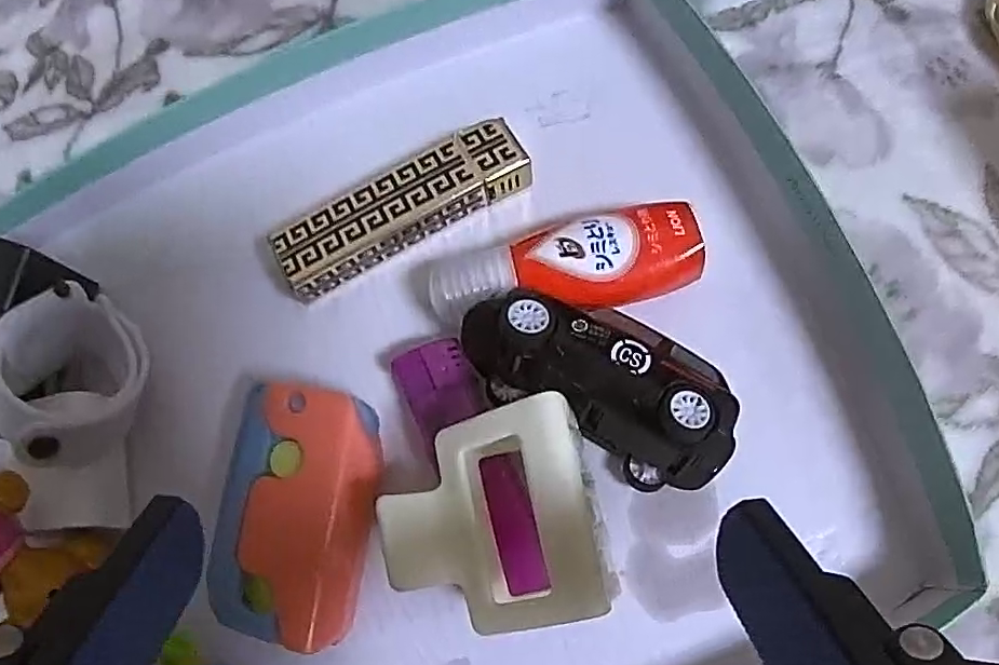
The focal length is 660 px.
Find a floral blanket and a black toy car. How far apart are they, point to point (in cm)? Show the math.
Floral blanket: pixel (996, 328), depth ≈ 16.6 cm
Black toy car: pixel (648, 402), depth ≈ 14.7 cm
Gap across the image ≈ 13.6 cm
Depth gap = 16.6 − 14.7 = 1.9 cm
Distance = √(gap across the image² + depth gap²) = √(13.6² + 1.9²) = 13.7 cm
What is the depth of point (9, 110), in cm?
26.7
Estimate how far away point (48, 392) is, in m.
0.178
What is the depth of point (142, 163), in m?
0.219
